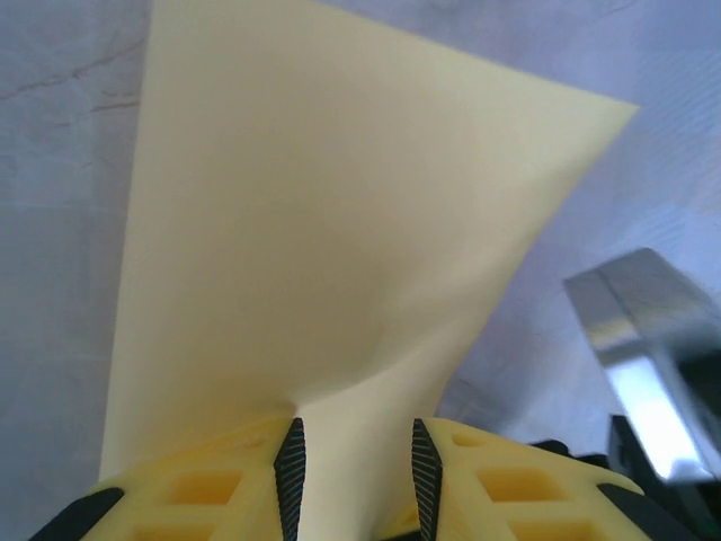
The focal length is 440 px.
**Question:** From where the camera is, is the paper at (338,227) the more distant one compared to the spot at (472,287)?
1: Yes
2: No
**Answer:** 2

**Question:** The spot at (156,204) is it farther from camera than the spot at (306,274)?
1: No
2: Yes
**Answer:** 1

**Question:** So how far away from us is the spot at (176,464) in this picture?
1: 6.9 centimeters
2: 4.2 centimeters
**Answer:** 1

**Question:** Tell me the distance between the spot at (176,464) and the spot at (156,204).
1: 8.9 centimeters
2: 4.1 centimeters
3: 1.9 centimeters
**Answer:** 2

